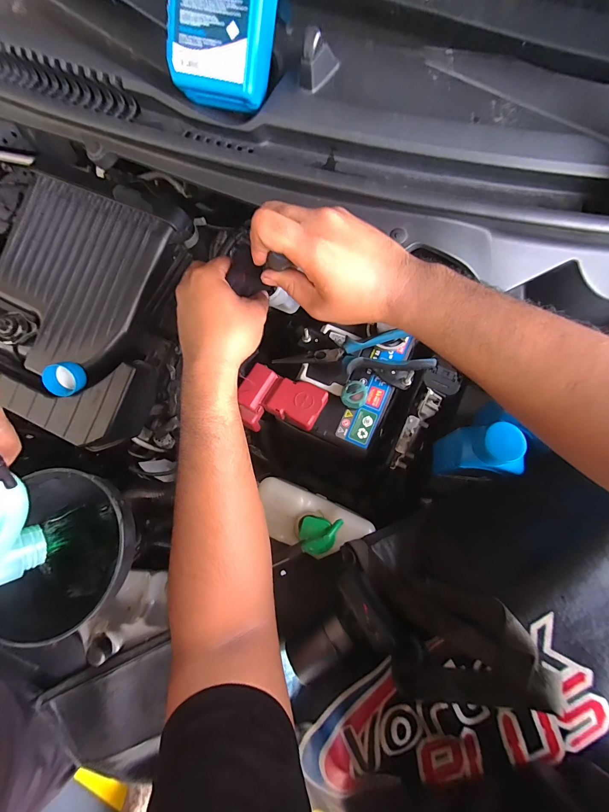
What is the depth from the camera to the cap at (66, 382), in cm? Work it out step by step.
Opposite edges: (40, 379), (87, 379)
True size across the line of sight: about 5.8 cm
Apparent size = 87 - 40 = 47 px
Focal length: about 330 px
Depth = focal length * true size / apparent size = 330 * 5.8 / 47 = 40.7 cm
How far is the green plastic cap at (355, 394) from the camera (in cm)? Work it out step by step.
Opposite edges: (354, 380), (354, 409)
True size across the line of sight: about 3.6 cm
Apparent size = 409 - 380 = 29 px
Depth = focal length * true size / apparent size = 330 * 3.6 / 29 = 41.0 cm
